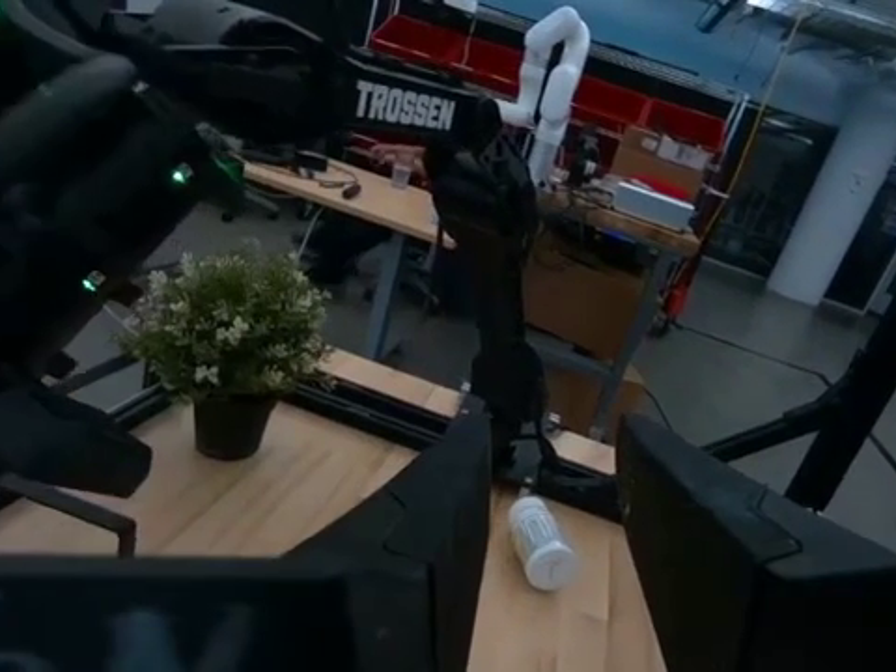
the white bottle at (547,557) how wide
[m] 0.046 m
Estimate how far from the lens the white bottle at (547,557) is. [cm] 58.4 cm
